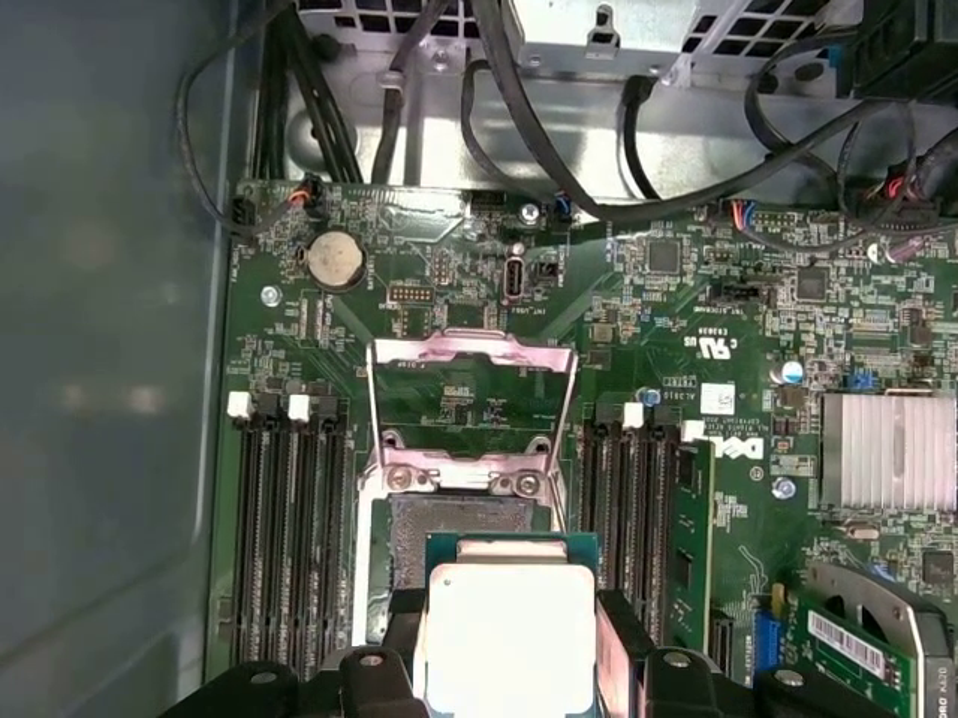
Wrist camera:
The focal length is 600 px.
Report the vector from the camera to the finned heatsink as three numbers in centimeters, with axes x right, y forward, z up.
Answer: (14.8, 21.1, -3.1)
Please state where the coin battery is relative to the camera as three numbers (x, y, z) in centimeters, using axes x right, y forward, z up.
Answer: (-5.2, 21.5, 3.8)
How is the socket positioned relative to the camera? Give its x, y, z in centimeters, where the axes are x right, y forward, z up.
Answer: (-0.7, 21.2, -5.4)
